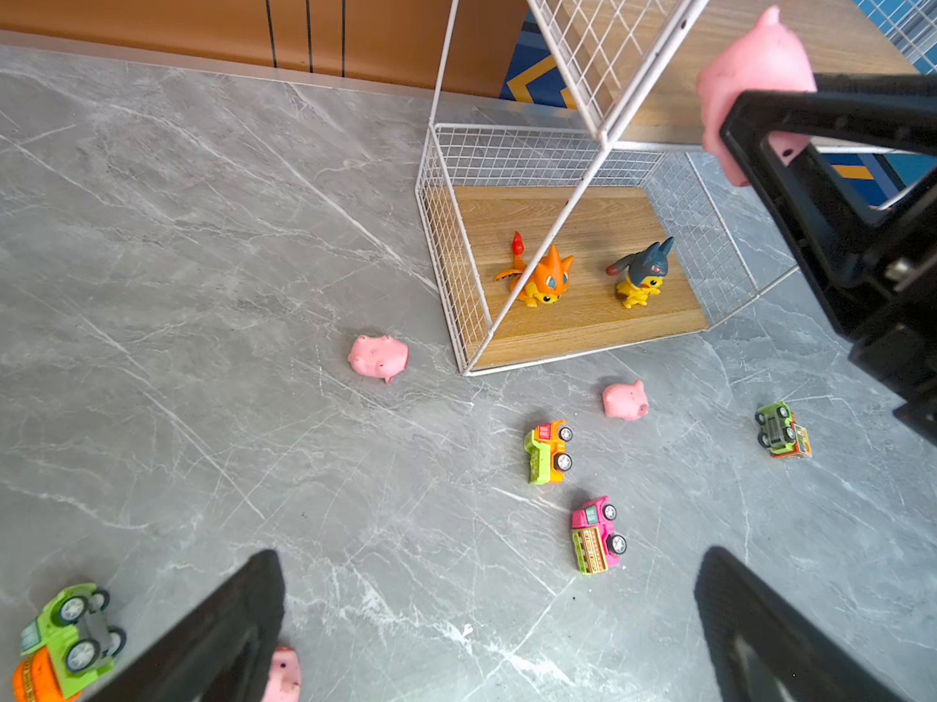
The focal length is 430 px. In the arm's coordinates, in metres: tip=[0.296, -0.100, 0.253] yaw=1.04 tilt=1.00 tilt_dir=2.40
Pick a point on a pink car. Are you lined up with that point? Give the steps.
Pink car: at (600, 547)
Spot straight below the gripper: (383, 582)
Offset right in the picture ≈ 0.156 m
Offset up in the picture ≈ 0.020 m
Picture right, in the arm's axes = (cos(yaw), sin(yaw)) = (cos(1.04), sin(1.04)) = (0.506, 0.862)
Picture up, in the arm's axes = (-sin(yaw), cos(yaw)) = (-0.862, 0.506)
Move = offset right × picture right + offset up × picture up = 0.156 × (0.506, 0.862) + 0.020 × (-0.862, 0.506) = (0.062, 0.145) m
New position = tip + move = (0.296, -0.100) + (0.062, 0.145) = (0.358, 0.045) m
Distance to move = √(0.062² + 0.145²) = 0.158 m
Lined up (within 0.02 m)? 0.158 ≥ 0.02, so no
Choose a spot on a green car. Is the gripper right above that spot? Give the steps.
Green car: at (72, 628)
Spot straight below the gripper: (383, 582)
Offset right in the picture ≈ -0.158 m
Offset up in the picture ≈ -0.019 m
Picture right, in the arm's axes = (cos(yaw), sin(yaw)) = (cos(1.04), sin(1.04)) = (0.506, 0.862)
Picture up, in the arm's axes = (-sin(yaw), cos(yaw)) = (-0.862, 0.506)
Move = offset right × picture right + offset up × picture up = -0.158 × (0.506, 0.862) + (-0.019) × (-0.862, 0.506) = (-0.064, -0.146) m
New position = tip + move = (0.296, -0.100) + (-0.064, -0.146) = (0.232, -0.246) m
Distance to move = √((-0.064)² + (-0.146)²) = 0.159 m
Lined up (within 0.02 m)? 0.159 ≥ 0.02, so no
